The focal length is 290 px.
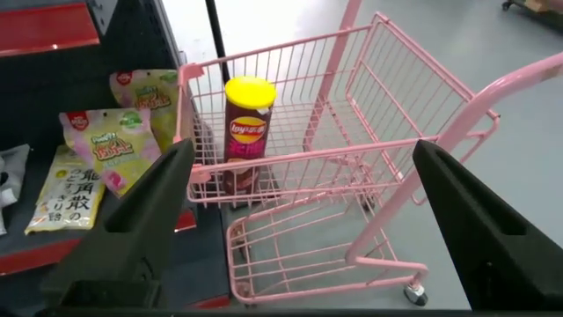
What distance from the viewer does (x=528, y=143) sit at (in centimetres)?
145.8

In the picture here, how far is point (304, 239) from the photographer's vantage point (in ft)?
3.66

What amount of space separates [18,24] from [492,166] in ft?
5.49

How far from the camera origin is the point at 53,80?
640mm

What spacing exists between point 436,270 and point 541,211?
575 mm

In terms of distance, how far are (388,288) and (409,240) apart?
212mm

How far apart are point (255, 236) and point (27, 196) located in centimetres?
68.5

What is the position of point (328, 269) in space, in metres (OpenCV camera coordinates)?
(0.171, 0.397, 1.045)

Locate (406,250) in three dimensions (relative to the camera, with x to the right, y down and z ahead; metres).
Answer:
(0.487, 0.351, 1.122)

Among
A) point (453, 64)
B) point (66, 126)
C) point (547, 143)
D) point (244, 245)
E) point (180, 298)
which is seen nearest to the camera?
point (66, 126)

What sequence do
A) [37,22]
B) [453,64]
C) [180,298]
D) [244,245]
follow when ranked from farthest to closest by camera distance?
[453,64], [244,245], [180,298], [37,22]

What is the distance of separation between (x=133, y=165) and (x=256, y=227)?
0.62 metres

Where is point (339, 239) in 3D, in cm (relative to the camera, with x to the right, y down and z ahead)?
(22.4, 30.9, 111.8)

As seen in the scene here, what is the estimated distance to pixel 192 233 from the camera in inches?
38.22

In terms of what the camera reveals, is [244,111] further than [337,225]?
No

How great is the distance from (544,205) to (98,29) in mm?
1653

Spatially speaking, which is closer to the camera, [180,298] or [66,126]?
[66,126]

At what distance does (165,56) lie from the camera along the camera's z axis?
0.66 m

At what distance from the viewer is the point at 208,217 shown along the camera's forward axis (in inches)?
39.70

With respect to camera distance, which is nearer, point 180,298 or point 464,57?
point 180,298

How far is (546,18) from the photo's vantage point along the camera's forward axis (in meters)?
2.26

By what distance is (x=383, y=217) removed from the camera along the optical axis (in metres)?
0.54

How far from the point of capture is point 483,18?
245.0cm
